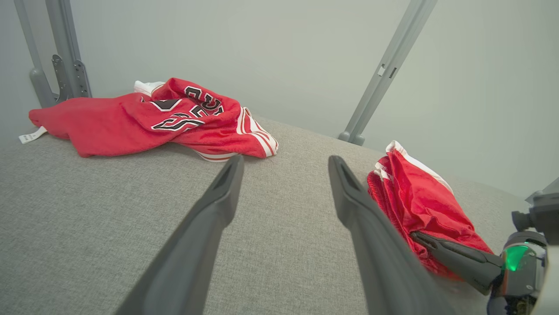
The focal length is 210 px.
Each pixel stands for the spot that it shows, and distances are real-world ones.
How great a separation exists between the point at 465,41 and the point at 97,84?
1.142 meters

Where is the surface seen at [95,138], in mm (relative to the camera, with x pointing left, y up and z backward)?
(220, 13, -247)

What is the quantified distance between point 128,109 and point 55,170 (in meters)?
0.104

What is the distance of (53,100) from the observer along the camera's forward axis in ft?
1.886

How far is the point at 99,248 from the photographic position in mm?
174

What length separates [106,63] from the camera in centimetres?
62.8

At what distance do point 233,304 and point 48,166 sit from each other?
0.245m

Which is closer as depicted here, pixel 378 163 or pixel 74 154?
pixel 74 154

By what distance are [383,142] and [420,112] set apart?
153 mm

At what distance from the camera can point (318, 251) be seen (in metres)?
0.229

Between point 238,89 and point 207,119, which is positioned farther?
point 238,89

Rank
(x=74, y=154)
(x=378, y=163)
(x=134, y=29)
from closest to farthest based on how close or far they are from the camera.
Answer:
(x=74, y=154)
(x=378, y=163)
(x=134, y=29)

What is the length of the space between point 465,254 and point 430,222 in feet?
0.147

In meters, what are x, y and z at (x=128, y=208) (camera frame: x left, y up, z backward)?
(0.151, -0.059, -0.207)

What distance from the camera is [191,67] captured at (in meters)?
0.636

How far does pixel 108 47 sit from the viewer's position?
602 mm

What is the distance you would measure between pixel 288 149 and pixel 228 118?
11.7 centimetres

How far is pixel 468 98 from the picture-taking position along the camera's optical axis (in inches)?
26.91

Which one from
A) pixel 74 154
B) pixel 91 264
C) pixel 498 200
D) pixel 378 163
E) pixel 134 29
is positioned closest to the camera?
pixel 91 264

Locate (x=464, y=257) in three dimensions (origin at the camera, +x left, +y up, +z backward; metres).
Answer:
(-0.187, -0.109, -0.206)

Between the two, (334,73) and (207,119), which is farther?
(334,73)

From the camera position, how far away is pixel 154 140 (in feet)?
0.851

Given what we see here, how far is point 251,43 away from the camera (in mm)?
599
